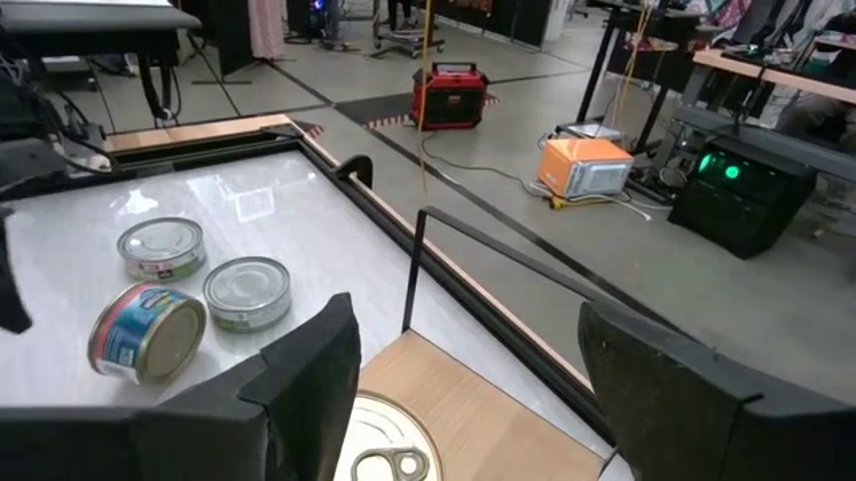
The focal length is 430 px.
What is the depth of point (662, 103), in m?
2.91
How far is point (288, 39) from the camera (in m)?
4.64
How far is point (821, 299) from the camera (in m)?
2.01
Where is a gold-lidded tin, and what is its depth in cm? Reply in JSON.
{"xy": [150, 325], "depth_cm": 32.8}
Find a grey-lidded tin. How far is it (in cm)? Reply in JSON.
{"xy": [248, 285], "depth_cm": 44.9}
